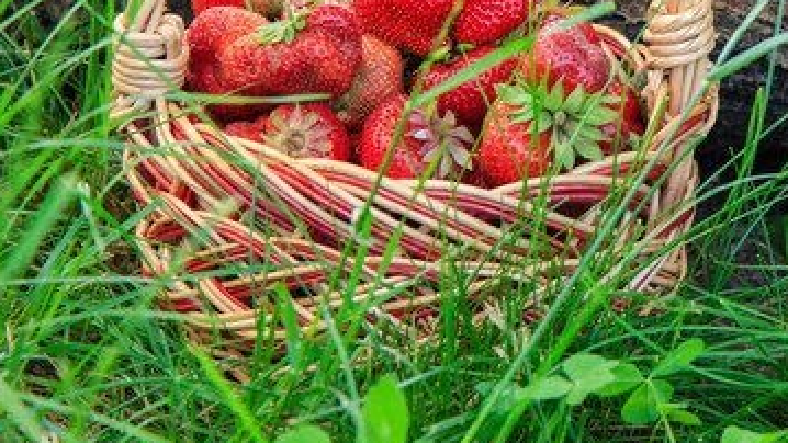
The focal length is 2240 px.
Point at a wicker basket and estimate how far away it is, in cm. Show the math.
Location: (372, 220)
Edges: (139, 202), (710, 31)
Apparent size = √((710 − 139)² + (202 − 31)²) = 596 px
True size ≈ 19.8 cm
Distance = focal length × true size ÷ apparent size = 2240 × 19.8 ÷ 596 = 74.4 cm
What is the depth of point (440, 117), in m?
0.774
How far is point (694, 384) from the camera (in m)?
0.729
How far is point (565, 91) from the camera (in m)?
0.766
